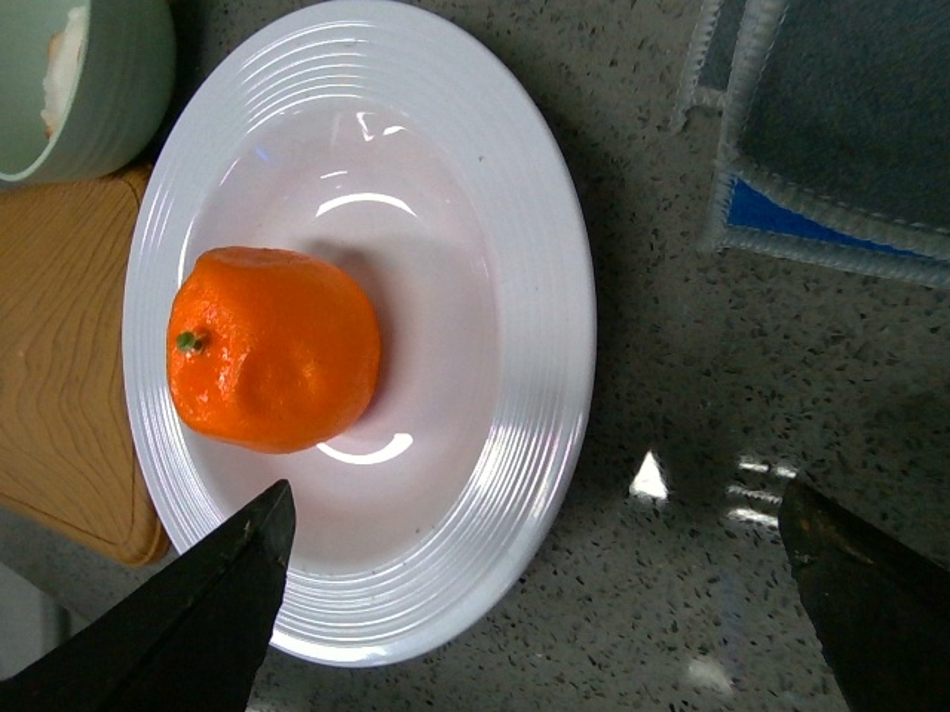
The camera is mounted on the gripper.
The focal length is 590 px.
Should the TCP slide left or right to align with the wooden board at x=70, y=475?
left
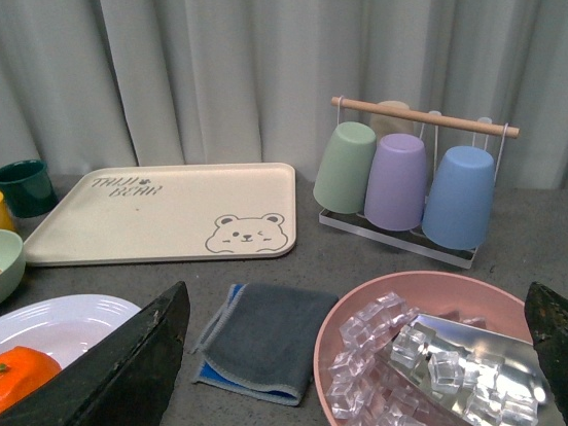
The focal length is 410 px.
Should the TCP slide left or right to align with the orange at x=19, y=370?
left
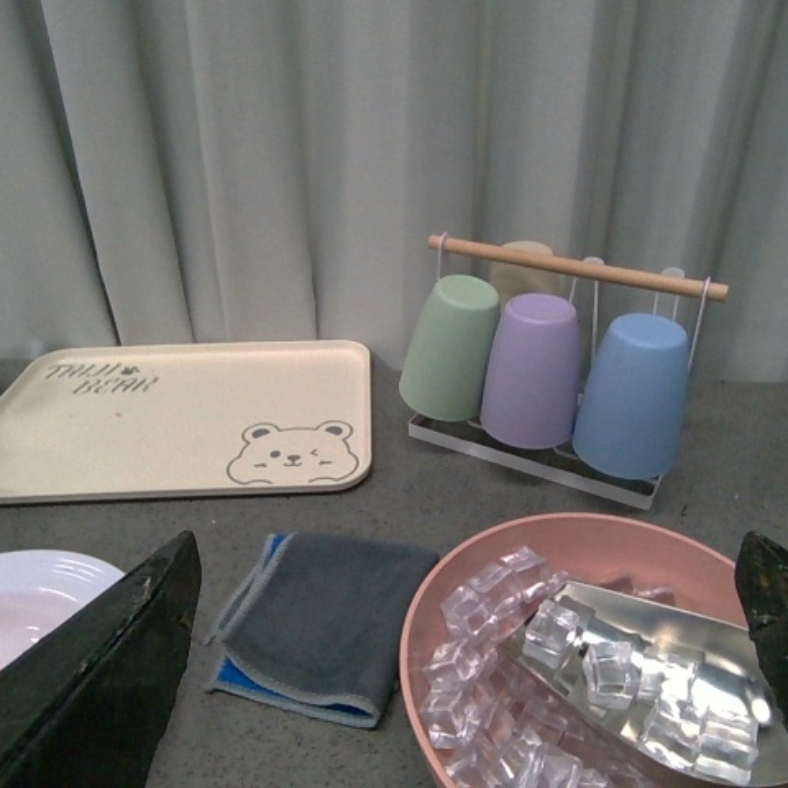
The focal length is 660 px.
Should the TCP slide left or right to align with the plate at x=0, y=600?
left
